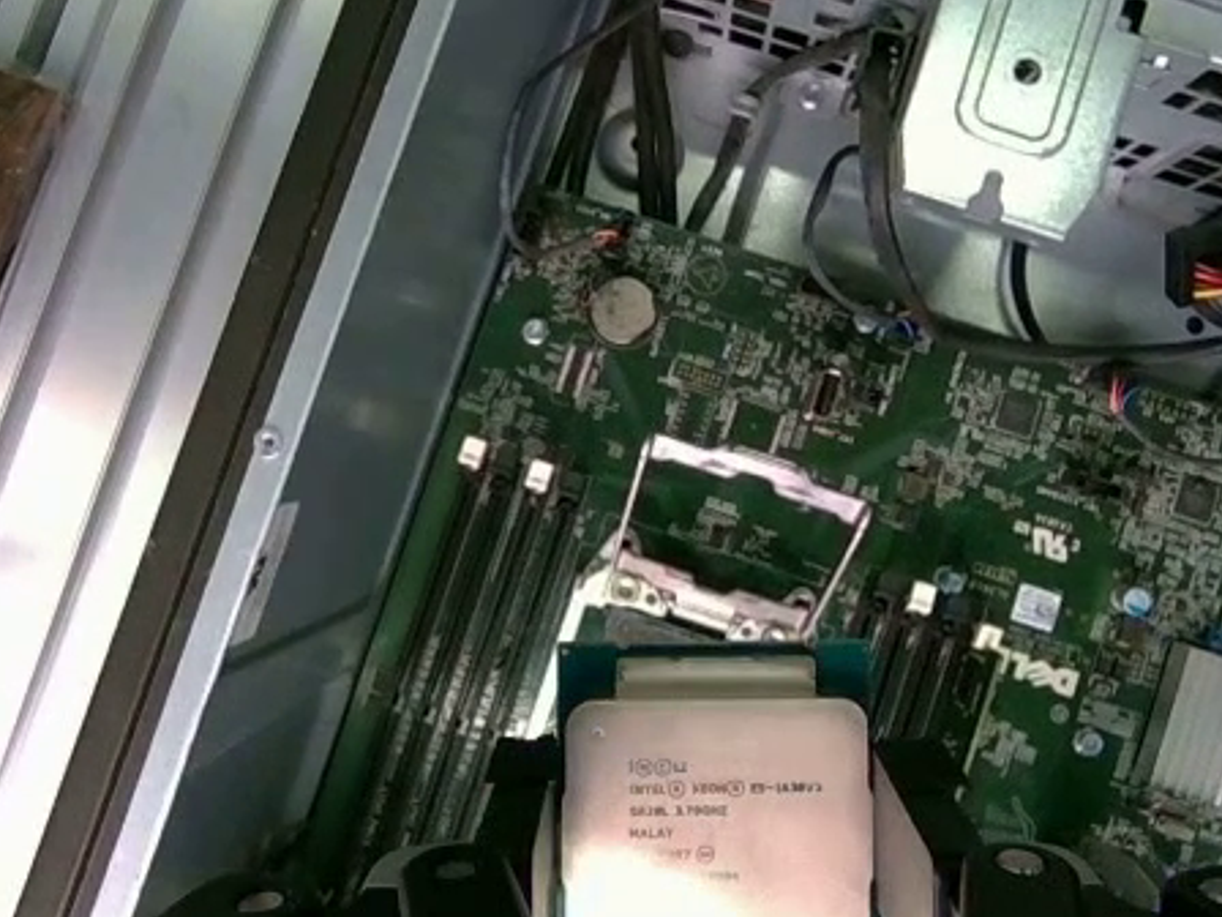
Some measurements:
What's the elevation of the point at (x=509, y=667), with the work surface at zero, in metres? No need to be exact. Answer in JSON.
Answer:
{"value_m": 0.02}
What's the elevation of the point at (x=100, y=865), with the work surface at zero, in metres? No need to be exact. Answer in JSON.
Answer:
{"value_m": 0.17}
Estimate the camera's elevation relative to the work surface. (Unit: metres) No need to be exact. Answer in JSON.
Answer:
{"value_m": 0.35}
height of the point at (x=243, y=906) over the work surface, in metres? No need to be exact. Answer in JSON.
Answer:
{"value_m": 0.25}
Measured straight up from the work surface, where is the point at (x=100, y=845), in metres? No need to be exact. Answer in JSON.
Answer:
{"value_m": 0.17}
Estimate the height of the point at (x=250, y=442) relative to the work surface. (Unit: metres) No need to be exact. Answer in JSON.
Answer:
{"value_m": 0.17}
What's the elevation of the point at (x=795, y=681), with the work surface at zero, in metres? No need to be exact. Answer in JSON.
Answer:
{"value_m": 0.19}
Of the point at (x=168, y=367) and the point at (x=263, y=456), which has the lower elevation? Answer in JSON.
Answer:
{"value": "point at (x=168, y=367)"}
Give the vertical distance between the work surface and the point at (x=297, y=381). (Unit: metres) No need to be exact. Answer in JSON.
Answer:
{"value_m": 0.17}
